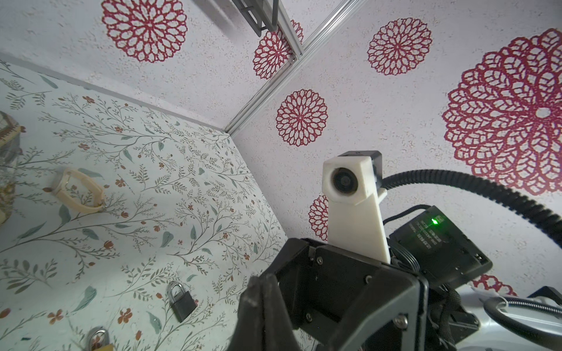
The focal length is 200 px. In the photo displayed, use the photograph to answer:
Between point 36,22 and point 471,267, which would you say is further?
point 36,22

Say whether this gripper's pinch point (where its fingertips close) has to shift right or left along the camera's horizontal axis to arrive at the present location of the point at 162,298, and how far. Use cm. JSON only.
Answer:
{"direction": "left", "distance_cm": 15.6}

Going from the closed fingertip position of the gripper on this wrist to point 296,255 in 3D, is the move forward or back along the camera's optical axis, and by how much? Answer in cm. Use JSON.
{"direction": "forward", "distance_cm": 6.7}

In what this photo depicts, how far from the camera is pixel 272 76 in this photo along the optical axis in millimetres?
793

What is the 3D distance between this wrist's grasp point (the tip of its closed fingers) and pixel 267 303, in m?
0.022

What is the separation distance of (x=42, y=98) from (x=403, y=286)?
0.546m

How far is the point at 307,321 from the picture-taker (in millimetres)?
166

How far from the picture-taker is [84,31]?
39.2cm

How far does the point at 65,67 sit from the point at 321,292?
61.3 centimetres

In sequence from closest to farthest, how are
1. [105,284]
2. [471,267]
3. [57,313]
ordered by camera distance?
1. [471,267]
2. [57,313]
3. [105,284]

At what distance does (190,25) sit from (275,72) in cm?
37.1

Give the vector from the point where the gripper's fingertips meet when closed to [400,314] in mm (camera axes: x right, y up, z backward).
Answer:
(81, -27, -21)

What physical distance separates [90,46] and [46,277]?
1.410 ft

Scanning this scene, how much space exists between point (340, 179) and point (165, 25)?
1.755ft

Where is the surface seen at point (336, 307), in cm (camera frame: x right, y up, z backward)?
(5.8, -10.0, -15.7)

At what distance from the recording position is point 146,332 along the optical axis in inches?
10.42

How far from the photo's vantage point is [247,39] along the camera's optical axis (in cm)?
60.0

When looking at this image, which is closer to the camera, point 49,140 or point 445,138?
point 49,140

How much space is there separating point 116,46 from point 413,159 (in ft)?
2.731

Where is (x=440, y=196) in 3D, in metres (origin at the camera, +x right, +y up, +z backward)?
(0.510, -0.060, -0.566)

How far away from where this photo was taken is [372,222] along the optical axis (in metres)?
0.154

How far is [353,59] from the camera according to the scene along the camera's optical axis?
2.216 feet

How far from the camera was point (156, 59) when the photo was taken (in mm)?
509

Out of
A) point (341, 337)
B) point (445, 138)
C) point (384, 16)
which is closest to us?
point (341, 337)

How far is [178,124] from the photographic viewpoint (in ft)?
1.991

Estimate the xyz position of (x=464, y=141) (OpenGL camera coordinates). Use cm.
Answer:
(55.3, 8.3, -54.2)

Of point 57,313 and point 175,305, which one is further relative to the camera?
point 175,305
